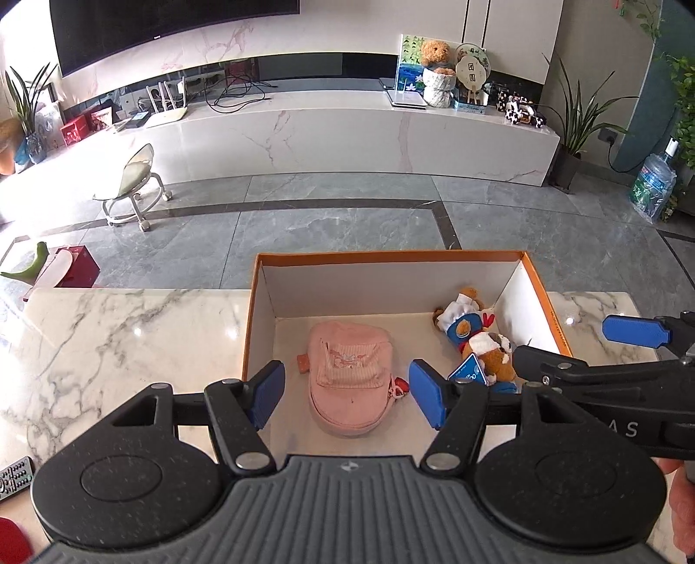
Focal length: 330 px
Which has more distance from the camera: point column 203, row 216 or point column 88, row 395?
Point column 203, row 216, it's more distant.
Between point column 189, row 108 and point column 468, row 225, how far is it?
Around 129.7 cm.
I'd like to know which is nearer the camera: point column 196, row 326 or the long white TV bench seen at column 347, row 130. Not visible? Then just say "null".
Point column 196, row 326 is nearer the lens.
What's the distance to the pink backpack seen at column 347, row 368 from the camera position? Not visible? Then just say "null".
Estimated at 30.8 cm.
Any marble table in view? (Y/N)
Y
